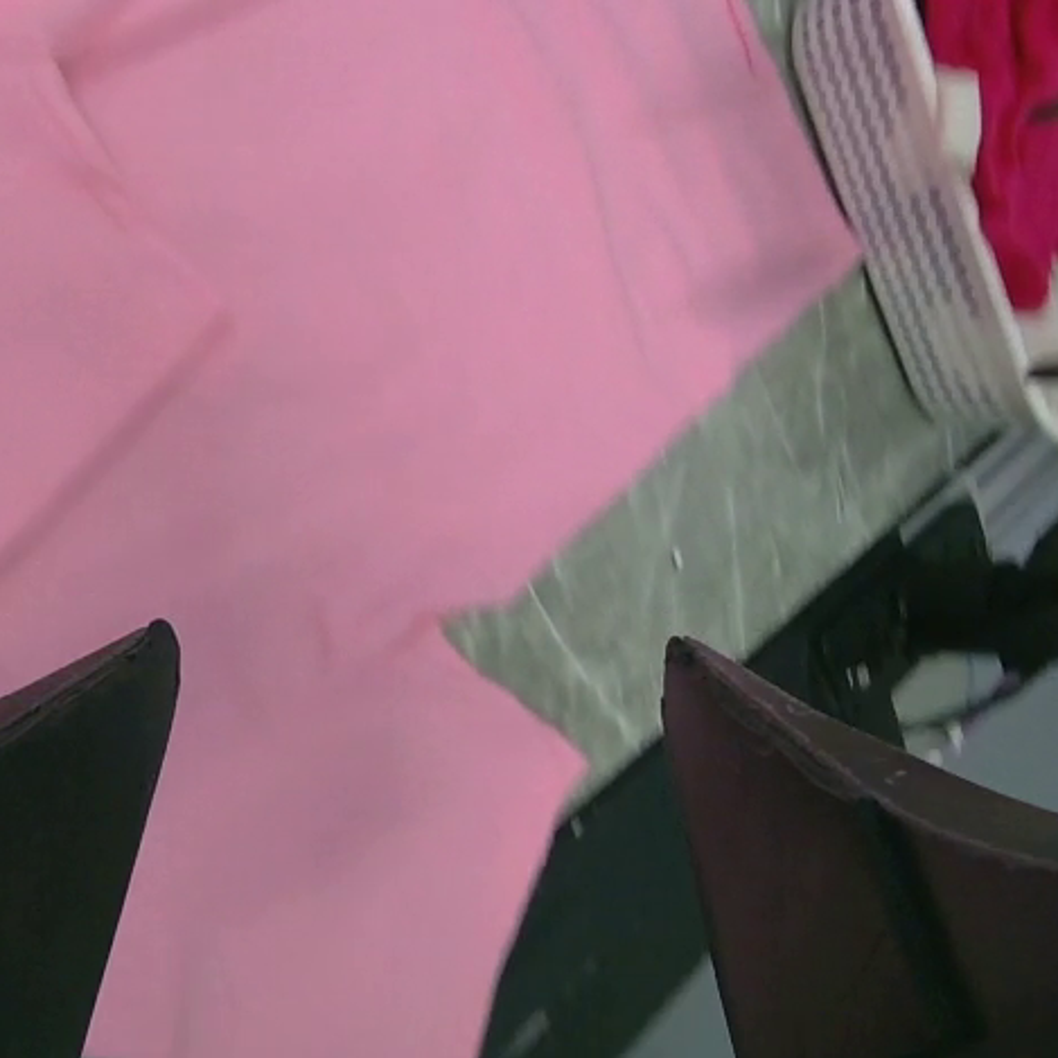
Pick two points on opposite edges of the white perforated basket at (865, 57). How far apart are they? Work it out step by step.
True size ≈ 7.0 cm
Edge pixels: (864, 248), (972, 209)
Size in the image = √((972 − 864)² + (248 − 209)²) = 115 px
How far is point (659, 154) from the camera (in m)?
0.472
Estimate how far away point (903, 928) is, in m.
0.070
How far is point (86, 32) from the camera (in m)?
0.319
